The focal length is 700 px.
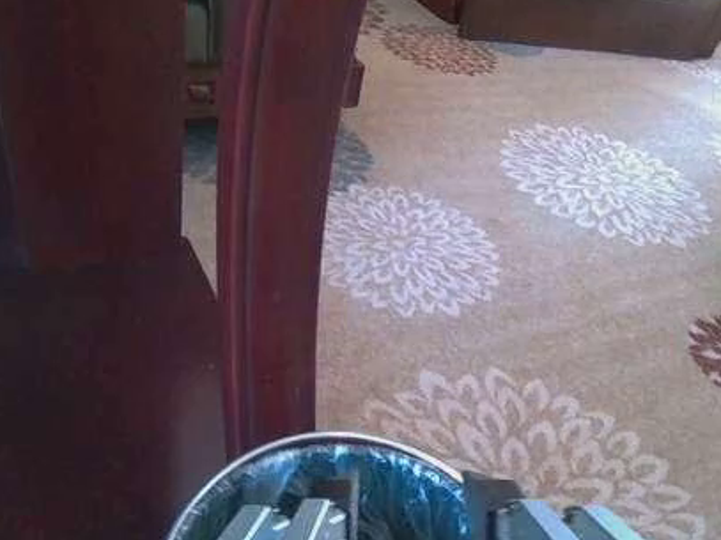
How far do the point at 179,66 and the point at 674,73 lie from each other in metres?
1.663

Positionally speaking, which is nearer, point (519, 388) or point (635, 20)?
point (519, 388)

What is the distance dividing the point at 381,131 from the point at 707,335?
684 mm

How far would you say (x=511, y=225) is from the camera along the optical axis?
1178 mm

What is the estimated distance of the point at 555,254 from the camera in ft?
3.741

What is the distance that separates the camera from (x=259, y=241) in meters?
0.457

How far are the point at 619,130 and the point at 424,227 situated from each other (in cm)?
70.9

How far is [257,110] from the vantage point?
40.2 cm

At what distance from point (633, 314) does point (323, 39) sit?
2.699ft

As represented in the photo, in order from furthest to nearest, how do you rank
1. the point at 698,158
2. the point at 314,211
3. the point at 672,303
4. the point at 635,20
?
1. the point at 635,20
2. the point at 698,158
3. the point at 672,303
4. the point at 314,211

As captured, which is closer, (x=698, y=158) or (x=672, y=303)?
(x=672, y=303)

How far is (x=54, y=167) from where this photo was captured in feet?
2.442

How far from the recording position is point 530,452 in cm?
80.1

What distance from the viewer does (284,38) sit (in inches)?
14.82

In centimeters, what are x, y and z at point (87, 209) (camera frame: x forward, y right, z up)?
(78.9, -30.3, 6.6)

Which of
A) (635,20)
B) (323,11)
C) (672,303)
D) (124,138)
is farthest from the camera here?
(635,20)

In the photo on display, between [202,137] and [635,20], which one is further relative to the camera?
[635,20]

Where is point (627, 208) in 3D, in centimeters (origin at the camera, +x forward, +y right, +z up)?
(131.0, 50.5, 11.6)

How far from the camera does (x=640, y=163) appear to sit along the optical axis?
147.4 centimetres

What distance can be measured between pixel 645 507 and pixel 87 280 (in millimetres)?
688

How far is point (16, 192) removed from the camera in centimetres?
74.2

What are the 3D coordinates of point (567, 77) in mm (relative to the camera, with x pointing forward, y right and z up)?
(1784, 524, 485)

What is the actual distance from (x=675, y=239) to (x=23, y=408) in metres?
1.095
